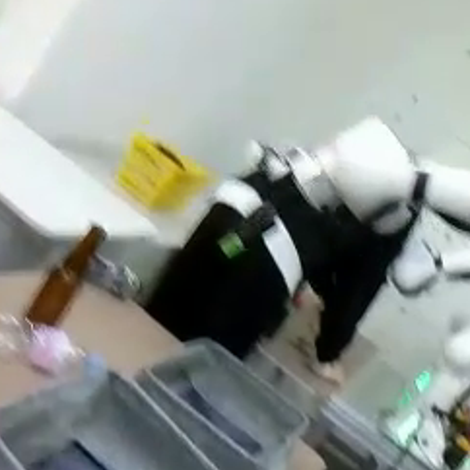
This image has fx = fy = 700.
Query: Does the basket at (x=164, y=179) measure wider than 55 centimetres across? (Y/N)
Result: N
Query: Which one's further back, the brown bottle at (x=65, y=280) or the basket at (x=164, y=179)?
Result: the basket
